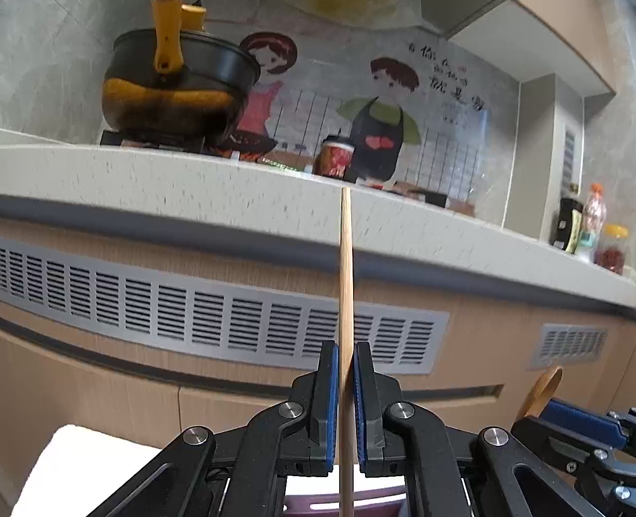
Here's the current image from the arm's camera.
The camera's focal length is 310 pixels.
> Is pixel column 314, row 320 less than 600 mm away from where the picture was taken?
yes
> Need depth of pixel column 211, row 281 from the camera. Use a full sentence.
Measured from the camera, pixel column 211, row 281 is 270 mm away.
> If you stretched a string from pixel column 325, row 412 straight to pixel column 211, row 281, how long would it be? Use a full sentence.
Between pixel column 325, row 412 and pixel column 211, row 281, the distance is 219 mm.
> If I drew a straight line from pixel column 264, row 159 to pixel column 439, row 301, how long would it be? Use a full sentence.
As the crow flies, pixel column 264, row 159 to pixel column 439, row 301 is 631 mm.
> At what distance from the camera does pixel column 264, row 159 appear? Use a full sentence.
In this image, the depth of pixel column 264, row 159 is roughly 788 mm.
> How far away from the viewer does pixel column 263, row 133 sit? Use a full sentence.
Seen from the camera, pixel column 263, row 133 lies at a depth of 773 mm.
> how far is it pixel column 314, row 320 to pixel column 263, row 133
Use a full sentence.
The vector from pixel column 314, row 320 to pixel column 263, row 133 has a length of 640 mm.
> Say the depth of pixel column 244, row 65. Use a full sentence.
The camera is separated from pixel column 244, row 65 by 430 mm.
